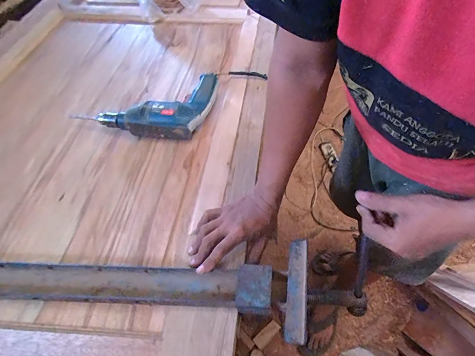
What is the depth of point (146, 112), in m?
0.631
